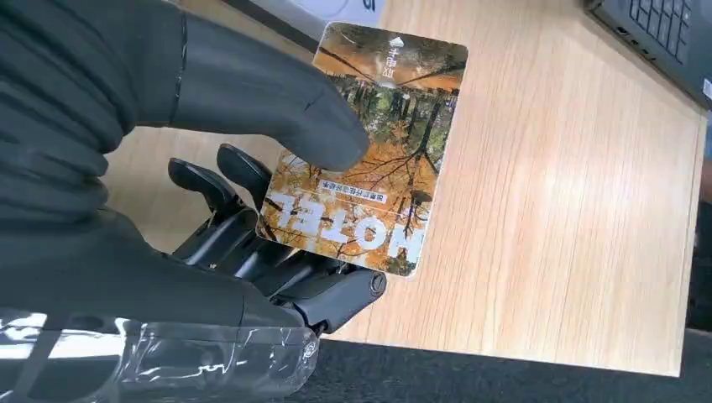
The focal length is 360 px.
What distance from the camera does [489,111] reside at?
254 millimetres

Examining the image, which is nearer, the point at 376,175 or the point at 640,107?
the point at 376,175

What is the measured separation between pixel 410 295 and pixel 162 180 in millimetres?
149

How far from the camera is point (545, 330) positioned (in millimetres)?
285

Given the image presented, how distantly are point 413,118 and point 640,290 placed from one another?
364 mm

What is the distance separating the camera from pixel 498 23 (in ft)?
0.85

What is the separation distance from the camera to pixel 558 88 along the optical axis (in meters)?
0.29

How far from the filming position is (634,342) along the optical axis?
13.53 inches

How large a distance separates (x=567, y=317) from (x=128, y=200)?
0.32m

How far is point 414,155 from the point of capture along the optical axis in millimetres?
118

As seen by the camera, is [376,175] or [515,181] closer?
[376,175]

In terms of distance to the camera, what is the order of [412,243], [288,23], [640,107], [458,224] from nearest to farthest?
[412,243] → [288,23] → [458,224] → [640,107]

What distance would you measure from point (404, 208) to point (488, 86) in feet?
0.59

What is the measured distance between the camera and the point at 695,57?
1.234ft

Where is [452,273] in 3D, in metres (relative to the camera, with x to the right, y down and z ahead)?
(0.063, 0.045, 0.237)

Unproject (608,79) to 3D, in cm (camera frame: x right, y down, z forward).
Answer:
(23.1, -11.5, 32.9)

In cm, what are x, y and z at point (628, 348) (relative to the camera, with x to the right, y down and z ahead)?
(25.7, 13.6, 34.0)

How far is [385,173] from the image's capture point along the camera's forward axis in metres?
0.12

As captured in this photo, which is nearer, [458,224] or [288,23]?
[288,23]

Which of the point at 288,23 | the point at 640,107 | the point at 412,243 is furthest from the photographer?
the point at 640,107

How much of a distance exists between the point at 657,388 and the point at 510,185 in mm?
2225

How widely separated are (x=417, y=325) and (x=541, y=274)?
0.12 metres

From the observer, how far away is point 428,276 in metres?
0.23
